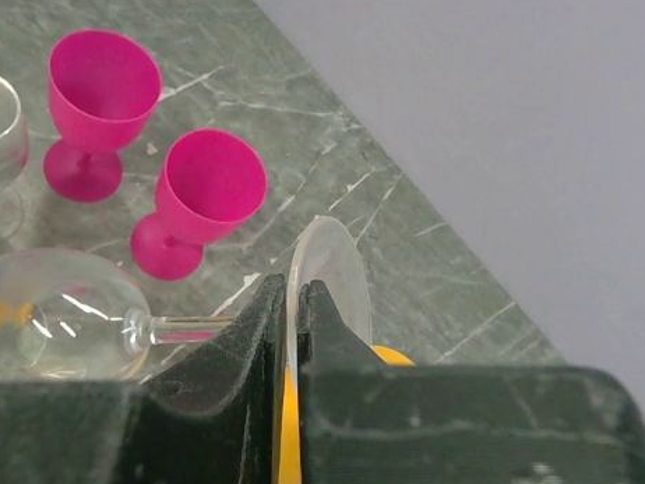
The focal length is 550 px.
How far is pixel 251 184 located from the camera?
461 millimetres

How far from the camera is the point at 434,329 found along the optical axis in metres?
0.692

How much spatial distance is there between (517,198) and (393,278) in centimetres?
18.1

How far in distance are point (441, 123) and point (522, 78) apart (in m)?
0.121

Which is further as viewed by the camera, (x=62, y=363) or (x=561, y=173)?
(x=561, y=173)

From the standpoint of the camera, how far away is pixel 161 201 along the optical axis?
1.411 feet

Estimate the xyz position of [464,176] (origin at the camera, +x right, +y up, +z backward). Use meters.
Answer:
(0.182, 0.085, -0.705)

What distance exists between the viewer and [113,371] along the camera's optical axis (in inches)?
7.73

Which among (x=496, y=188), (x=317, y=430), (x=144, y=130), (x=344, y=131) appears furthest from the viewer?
(x=344, y=131)

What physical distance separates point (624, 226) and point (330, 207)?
33.5 cm

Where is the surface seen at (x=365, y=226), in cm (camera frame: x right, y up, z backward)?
(5.3, 2.0, -69.5)

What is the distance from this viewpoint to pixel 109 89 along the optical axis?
46.8 cm

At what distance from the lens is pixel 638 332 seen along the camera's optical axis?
67.8 cm

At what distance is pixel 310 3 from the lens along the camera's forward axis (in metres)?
0.690

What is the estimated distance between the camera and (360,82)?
71.6 centimetres

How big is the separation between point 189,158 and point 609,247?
1.586ft

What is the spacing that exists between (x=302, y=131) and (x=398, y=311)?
25.7 cm

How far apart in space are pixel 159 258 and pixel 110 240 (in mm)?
50

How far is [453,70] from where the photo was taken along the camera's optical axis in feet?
2.044

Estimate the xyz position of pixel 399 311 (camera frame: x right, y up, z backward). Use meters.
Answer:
(0.094, -0.085, -0.675)

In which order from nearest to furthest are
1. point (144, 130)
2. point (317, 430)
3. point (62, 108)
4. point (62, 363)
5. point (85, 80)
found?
point (317, 430) < point (62, 363) < point (62, 108) < point (85, 80) < point (144, 130)

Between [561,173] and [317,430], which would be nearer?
[317,430]

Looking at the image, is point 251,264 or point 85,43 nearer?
point 85,43
